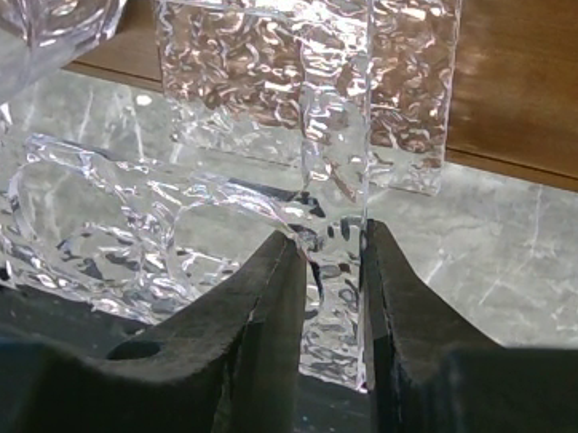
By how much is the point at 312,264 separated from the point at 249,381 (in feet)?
0.195

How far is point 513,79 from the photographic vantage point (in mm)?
188

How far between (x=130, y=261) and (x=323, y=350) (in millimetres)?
50

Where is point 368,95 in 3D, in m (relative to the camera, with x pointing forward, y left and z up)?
(0.102, -0.013, 0.020)

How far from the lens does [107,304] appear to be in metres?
0.169

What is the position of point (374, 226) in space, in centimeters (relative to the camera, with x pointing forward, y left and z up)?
(13.4, -1.8, -0.2)

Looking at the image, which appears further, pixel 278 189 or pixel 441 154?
pixel 441 154

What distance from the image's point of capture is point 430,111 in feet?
0.602

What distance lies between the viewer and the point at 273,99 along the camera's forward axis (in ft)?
0.654

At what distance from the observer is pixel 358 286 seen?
0.422 feet

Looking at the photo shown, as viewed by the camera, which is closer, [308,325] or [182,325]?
[182,325]

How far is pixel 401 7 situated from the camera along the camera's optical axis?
0.554 feet

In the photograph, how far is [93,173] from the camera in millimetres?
141

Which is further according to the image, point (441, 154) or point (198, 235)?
point (441, 154)

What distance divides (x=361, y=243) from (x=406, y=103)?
7.7 cm

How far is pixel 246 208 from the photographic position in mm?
128

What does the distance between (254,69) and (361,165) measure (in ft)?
0.311

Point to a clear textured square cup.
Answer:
[186,15]
